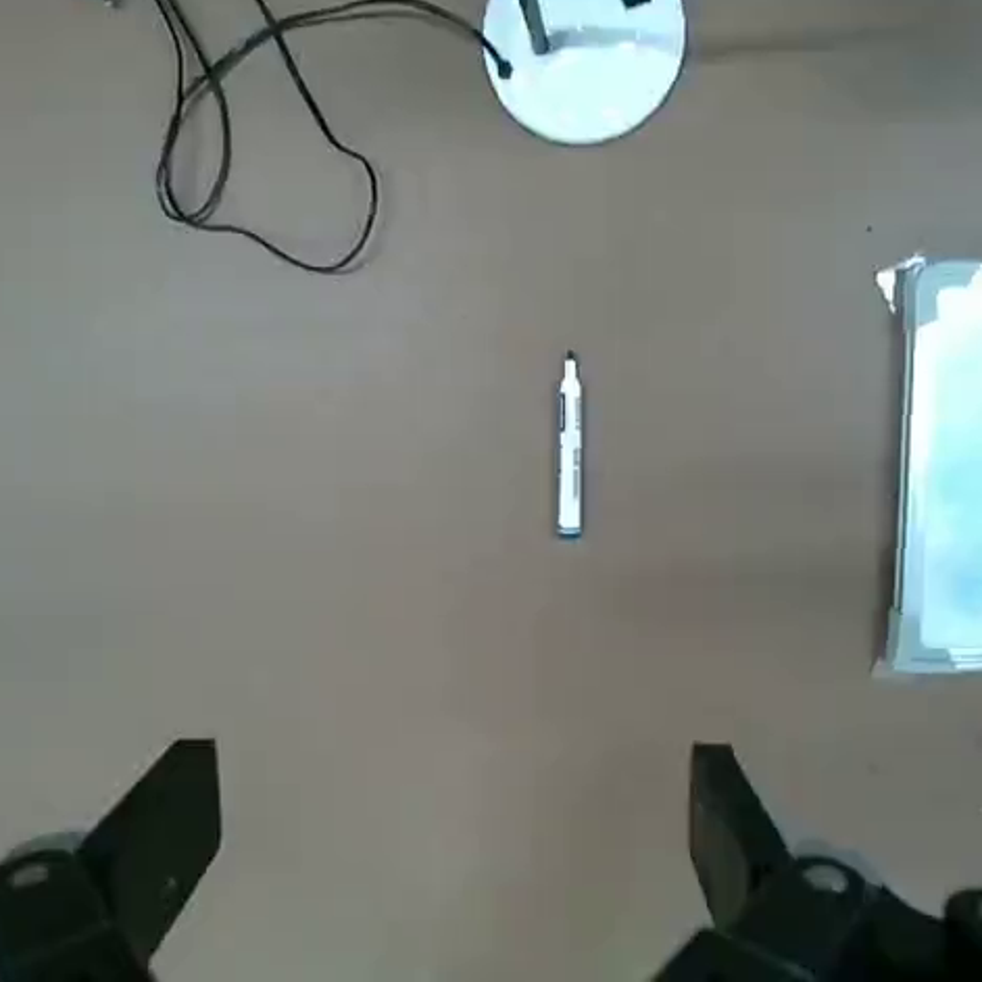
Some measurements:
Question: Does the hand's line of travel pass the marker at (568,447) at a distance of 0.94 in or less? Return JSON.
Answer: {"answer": false}

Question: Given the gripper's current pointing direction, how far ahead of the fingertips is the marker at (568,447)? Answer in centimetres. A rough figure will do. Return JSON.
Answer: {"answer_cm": 44}

